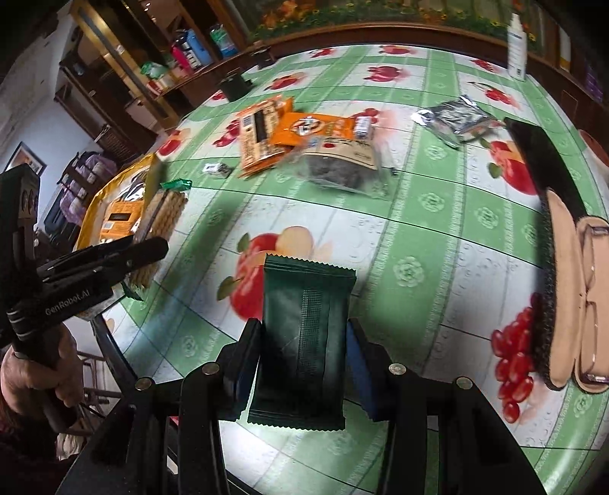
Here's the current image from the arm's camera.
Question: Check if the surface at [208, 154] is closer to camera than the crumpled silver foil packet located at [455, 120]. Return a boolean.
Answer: false

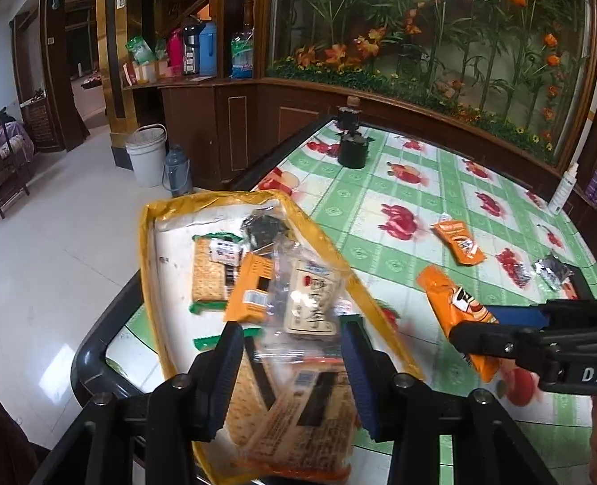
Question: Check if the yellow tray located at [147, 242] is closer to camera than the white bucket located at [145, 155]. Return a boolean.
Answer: true

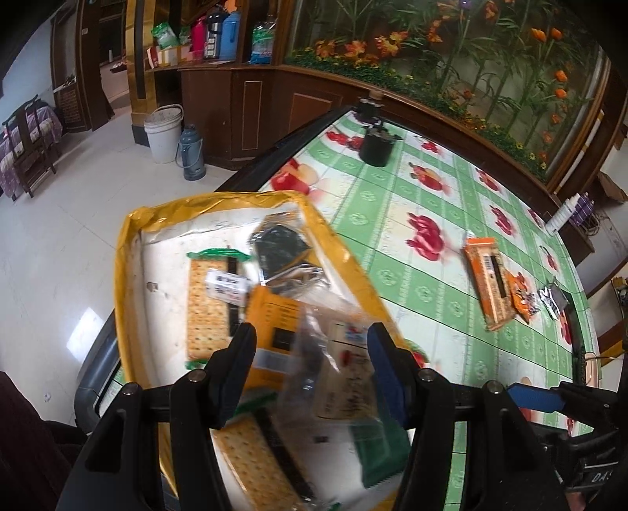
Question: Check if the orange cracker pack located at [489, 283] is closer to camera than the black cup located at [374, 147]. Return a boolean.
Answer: true

